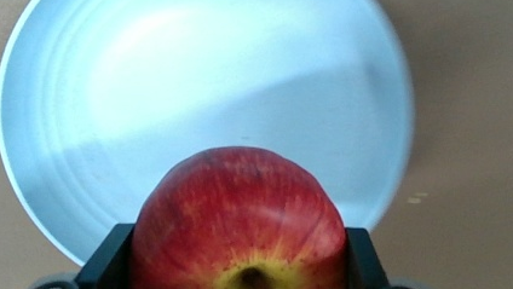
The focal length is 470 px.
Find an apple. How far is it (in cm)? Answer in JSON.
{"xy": [236, 214], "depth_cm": 13.0}
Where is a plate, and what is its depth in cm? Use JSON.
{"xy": [182, 57], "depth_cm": 23.9}
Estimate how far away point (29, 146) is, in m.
0.233
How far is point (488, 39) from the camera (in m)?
0.253
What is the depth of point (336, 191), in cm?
25.7
